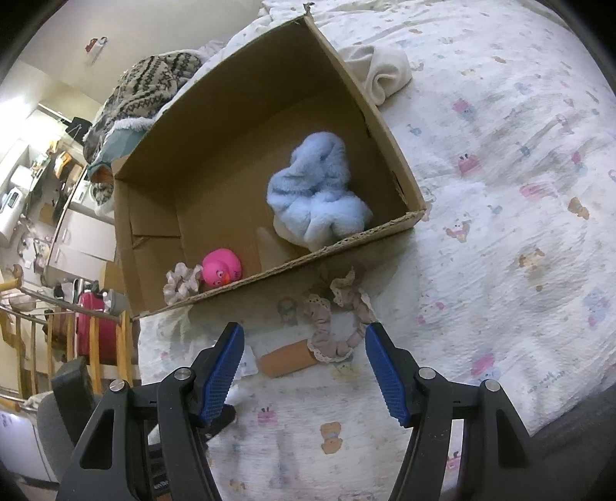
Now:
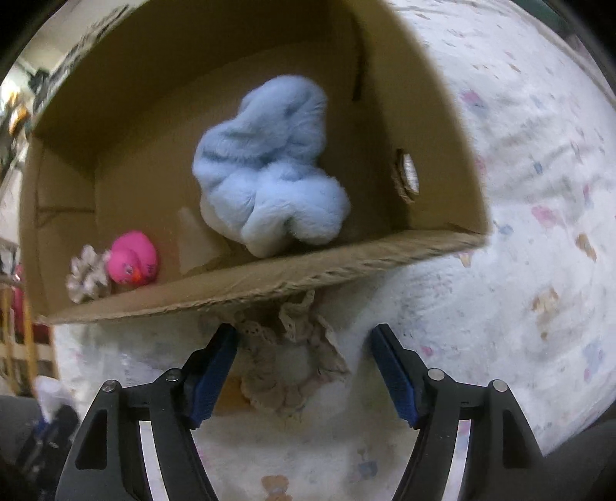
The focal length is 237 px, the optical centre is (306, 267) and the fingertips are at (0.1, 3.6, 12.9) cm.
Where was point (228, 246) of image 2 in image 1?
[294, 250]
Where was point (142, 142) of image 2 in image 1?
[217, 182]
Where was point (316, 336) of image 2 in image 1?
[356, 299]
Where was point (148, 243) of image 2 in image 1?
[233, 255]
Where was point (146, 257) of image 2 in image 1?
[233, 265]
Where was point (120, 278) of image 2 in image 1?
[213, 281]
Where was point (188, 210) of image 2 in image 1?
[264, 229]
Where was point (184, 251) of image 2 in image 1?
[264, 258]
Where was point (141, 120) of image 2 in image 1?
[212, 164]
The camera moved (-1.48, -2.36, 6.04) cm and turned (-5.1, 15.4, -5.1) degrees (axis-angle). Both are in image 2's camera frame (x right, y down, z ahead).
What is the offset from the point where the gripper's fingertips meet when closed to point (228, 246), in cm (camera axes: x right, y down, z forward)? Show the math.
Same point in image 1: (294, 250)
Lens distortion: too large to triangulate
Depth ~ 14.5 cm
Right of the camera = (x - centre x) * depth / focal length = (228 - 306) * 14.5 / 237 = -4.8 cm
Down from the camera = (y - centre y) * depth / focal length = (246 - 267) * 14.5 / 237 = -1.3 cm
From the fingertips = (right, down, depth) - fingertips = (-4.8, -1.3, 14.5) - (0.1, 3.6, 12.9) = (-4.9, -4.9, 1.6) cm
Between the fingers? no
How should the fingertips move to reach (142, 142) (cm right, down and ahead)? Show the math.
Same point in image 1: (217, 182)
Lens distortion: too large to triangulate
Depth ~ 15.9 cm
Right of the camera ~ -15.2 cm
Down from the camera ~ -11.6 cm
From the fingertips = (right, down, depth) - fingertips = (-15.2, -11.6, 15.9) - (0.1, 3.6, 12.9) = (-15.3, -15.2, 3.0) cm
Between the fingers? no
